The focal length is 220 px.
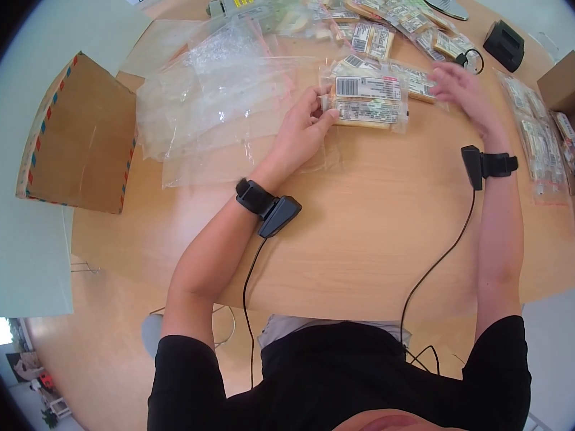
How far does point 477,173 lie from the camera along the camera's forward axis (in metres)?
0.251

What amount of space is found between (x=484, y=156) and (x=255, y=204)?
0.359 metres

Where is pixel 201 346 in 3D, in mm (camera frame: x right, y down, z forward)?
(-116, 169, 239)

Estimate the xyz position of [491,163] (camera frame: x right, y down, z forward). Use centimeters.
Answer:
(30.2, -8.1, 21.9)

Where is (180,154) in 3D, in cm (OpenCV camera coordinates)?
(-20.1, -11.5, 37.1)

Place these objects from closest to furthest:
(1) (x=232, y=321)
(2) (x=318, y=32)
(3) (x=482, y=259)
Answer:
1. (3) (x=482, y=259)
2. (2) (x=318, y=32)
3. (1) (x=232, y=321)

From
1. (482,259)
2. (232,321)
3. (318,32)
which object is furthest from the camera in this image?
(232,321)

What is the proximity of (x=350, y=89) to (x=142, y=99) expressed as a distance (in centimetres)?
45.2

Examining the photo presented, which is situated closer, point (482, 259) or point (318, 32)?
point (482, 259)

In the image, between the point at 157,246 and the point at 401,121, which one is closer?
the point at 401,121

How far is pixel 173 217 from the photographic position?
0.407m

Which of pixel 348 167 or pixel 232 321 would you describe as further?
pixel 232 321

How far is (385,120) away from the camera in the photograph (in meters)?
0.311

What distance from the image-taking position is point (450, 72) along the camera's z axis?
24.2cm

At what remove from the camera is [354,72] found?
0.353 metres

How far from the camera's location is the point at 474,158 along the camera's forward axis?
244 millimetres

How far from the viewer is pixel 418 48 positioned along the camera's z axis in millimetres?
331

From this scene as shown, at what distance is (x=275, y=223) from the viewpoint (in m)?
0.323

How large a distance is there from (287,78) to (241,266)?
0.360 metres

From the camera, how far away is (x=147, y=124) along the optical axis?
364 millimetres

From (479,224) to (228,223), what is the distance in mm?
405

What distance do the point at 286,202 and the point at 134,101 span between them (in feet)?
1.429

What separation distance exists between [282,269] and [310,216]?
9.7 centimetres
